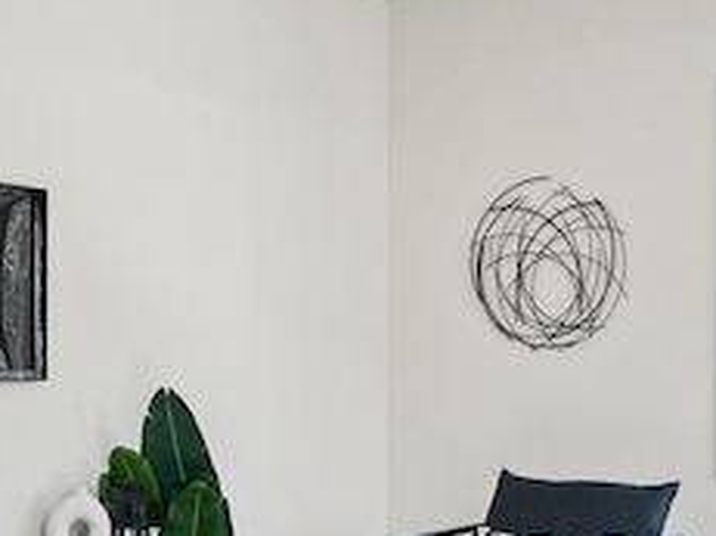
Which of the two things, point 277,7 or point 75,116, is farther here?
point 277,7

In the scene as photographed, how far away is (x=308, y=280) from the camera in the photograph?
19.4 ft

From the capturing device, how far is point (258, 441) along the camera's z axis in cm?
558

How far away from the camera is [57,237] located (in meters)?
4.74

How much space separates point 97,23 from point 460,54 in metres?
1.85

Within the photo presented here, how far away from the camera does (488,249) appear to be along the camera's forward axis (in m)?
6.07

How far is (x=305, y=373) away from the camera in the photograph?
5.87 meters

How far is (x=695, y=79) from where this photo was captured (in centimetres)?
554

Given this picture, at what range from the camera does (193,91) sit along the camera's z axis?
533cm

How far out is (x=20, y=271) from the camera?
4.56m

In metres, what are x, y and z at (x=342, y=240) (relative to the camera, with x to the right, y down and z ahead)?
(-0.07, -0.12, 6.11)

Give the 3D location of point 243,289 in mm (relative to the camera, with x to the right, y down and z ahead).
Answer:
(-453, 90, 5537)

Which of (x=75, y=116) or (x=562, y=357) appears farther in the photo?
(x=562, y=357)

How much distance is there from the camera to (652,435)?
18.2 ft

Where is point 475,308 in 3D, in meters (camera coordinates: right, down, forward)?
(0.52, 0.18, 6.09)

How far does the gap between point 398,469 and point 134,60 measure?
7.42ft

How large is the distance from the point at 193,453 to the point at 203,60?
153cm

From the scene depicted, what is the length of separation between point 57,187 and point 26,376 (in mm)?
658

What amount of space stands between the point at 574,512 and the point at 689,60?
1.95m

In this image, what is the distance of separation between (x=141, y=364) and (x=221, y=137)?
97 cm
